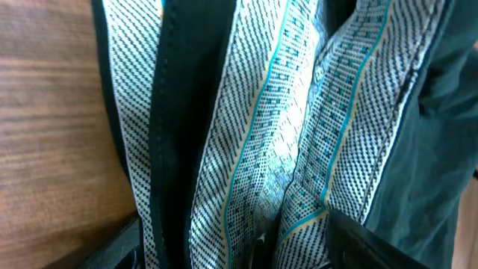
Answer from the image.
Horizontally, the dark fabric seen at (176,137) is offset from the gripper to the left.
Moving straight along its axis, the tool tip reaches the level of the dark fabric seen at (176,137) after 1 centimetre.
